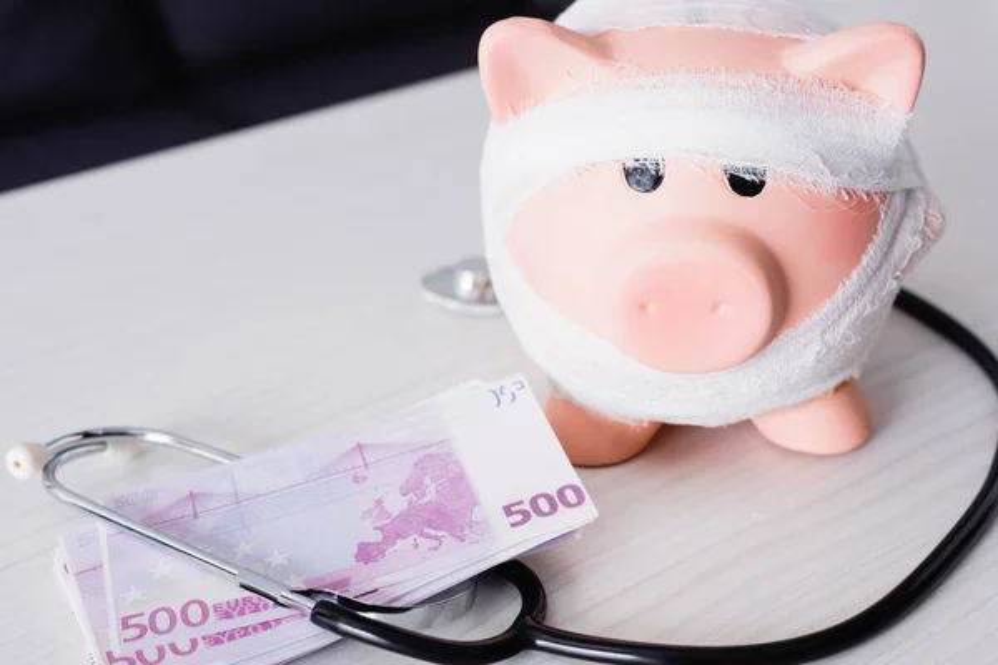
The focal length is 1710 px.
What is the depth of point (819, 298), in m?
0.528
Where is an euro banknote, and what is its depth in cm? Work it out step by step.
Position in the image: (348, 516)
Endpoints: (103, 586), (563, 456)
Span in pixels = √((563 - 103)² + (586 - 456)²) = 478 px
Actual span ≈ 15.6 cm
Distance from the camera = focal length · actual span / span in pixels = 1710 · 15.6 / 478 = 55.8 cm
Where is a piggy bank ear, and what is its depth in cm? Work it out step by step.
Position in the image: (865, 62)
Endpoints: (784, 52), (923, 68)
Span in pixels = √((923 - 784)² + (68 - 52)²) = 140 px
Actual span ≈ 4.2 cm
Distance from the camera = focal length · actual span / span in pixels = 1710 · 4.2 / 140 = 51.3 cm
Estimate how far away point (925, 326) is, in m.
0.656
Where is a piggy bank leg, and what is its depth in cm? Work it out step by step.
Position in the image: (822, 423)
Endpoints: (762, 434), (869, 414)
Span in pixels = √((869 - 762)² + (434 - 414)²) = 109 px
Actual span ≈ 3.7 cm
Distance from the camera = focal length · actual span / span in pixels = 1710 · 3.7 / 109 = 58.0 cm
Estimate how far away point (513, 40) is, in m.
0.522
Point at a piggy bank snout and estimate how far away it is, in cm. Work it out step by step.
Position in the image: (701, 303)
Endpoints: (617, 333), (780, 276)
Span in pixels = √((780 - 617)² + (333 - 276)²) = 173 px
Actual span ≈ 5.2 cm
Distance from the camera = focal length · actual span / span in pixels = 1710 · 5.2 / 173 = 51.4 cm
